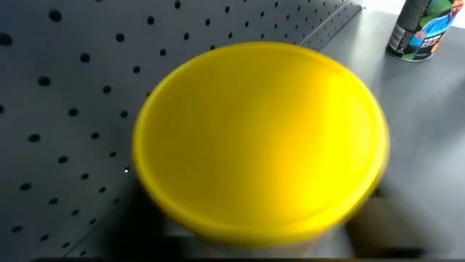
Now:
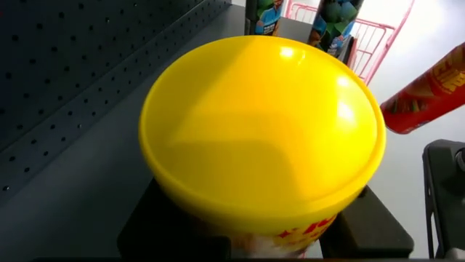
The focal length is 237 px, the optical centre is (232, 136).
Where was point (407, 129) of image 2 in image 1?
out of view
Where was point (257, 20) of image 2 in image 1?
[418, 30]
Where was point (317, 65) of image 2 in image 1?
moved
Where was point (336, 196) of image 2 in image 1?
on the gripper
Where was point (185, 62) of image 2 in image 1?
moved
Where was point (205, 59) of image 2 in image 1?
moved
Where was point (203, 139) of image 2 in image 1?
moved
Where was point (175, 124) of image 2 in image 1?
moved
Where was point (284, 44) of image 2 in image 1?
moved
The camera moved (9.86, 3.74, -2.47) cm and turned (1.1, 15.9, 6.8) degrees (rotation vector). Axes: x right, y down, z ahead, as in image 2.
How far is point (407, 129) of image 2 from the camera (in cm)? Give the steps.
In image 1: out of view, so can't triangulate
Depth ≈ 38.8 cm
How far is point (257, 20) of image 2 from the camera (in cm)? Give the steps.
In image 1: (418, 30)
Lens distortion: small
Without the rotation = (418, 30) rotated by (-1.1, -15.9, -6.8) degrees = (317, 36)
Shift in x = 317 − 257 = 60 px
Pixels from centre = 317 − 232 = 85 px
Depth = (focal length × move right − pixels from centre × move ahead) / shift = (237 × 9.86 − 85 × (-2.47)) / 60 = (2336.82 − (-209.95)) / 60 = 2546.77 / 60 = 42.4 cm
